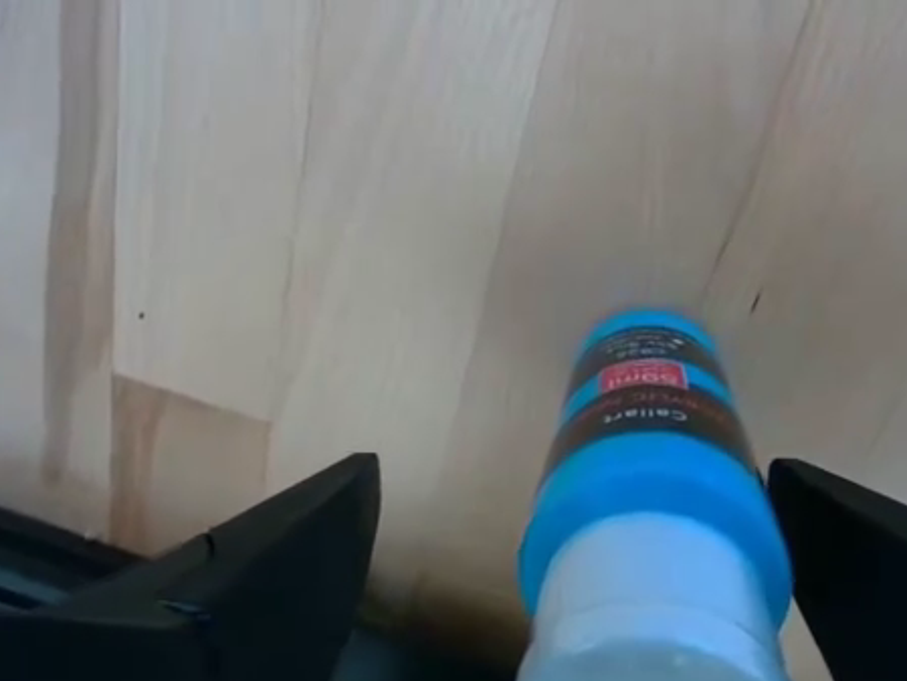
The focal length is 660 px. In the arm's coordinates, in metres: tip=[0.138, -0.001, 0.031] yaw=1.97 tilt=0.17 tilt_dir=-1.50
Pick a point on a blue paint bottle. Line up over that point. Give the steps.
Blue paint bottle: at (653, 485)
Where the gripper would land: (571, 484)
Error right in the picture ≈ 0.012 m
Error up in the picture ≈ 0.015 m
Picture right, in the arm's axes = (cos(yaw), sin(yaw)) = (cos(1.97), sin(1.97)) = (-0.389, 0.921)
Picture up, in the arm's axes = (-sin(yaw), cos(yaw)) = (-0.921, -0.389)
Move = error right · picture right + error up · picture up = 0.012 · (-0.389, 0.921) + 0.015 · (-0.921, -0.389) = (-0.018, 0.005) m
Target = tip + move = (0.138, -0.001) + (-0.018, 0.005) = (0.120, 0.004) m
Distance to move = √((-0.018)² + 0.005²) = 0.019 m
Lined up before moving (within 0.02 m)? 0.019 < 0.02, so yes
